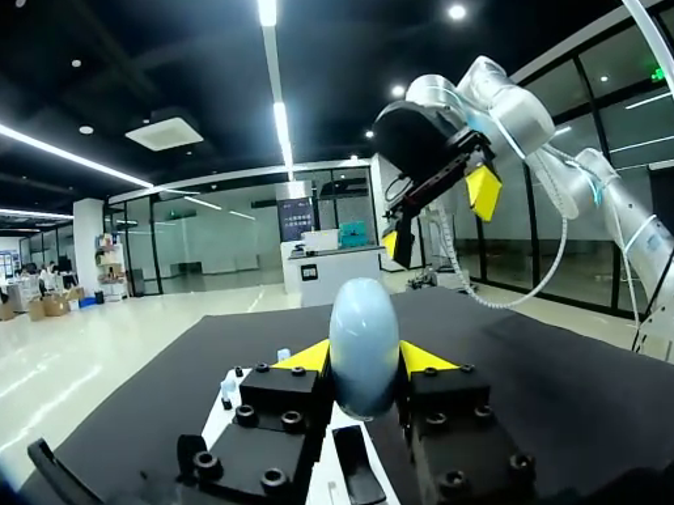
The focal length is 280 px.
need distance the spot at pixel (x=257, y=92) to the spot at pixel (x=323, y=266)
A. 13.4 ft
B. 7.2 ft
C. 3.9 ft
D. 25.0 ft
B

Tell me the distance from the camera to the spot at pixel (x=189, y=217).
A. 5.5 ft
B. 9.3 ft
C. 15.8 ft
C

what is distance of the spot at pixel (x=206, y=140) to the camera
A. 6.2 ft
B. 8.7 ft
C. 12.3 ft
C

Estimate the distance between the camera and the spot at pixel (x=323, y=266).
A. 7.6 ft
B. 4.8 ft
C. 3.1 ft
A

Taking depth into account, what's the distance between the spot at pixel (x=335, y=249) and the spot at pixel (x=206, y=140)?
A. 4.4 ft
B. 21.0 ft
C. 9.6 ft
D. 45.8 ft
C

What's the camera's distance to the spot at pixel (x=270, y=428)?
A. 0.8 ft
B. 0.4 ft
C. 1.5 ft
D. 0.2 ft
D

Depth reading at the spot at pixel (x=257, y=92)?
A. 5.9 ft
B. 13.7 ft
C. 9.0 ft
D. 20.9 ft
C

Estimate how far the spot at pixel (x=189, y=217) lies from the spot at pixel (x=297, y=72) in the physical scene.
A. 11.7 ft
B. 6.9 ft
A

